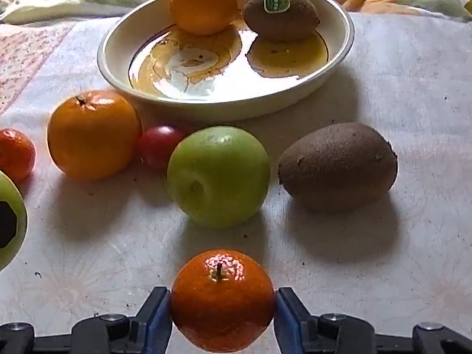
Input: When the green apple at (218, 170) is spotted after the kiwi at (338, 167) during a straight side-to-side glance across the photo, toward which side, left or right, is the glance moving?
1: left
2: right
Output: 1
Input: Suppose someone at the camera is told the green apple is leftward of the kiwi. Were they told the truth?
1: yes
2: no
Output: 1
